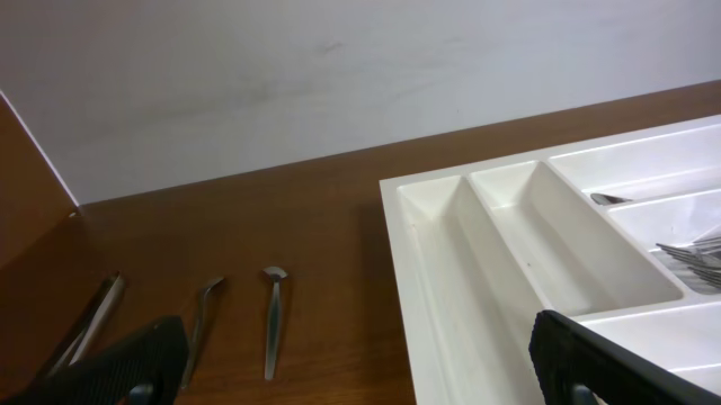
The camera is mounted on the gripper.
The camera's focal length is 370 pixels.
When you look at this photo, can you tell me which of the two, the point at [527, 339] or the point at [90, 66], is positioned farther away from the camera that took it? The point at [90, 66].
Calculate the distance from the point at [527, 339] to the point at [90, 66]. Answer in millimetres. 678 millimeters.
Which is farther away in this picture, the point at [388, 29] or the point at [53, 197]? The point at [53, 197].
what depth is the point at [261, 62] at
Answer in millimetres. 552 millimeters.
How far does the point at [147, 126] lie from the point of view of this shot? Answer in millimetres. 597 millimeters.
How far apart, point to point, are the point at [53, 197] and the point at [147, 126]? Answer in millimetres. 213 millimeters.
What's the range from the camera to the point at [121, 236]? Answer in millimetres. 533 millimeters.
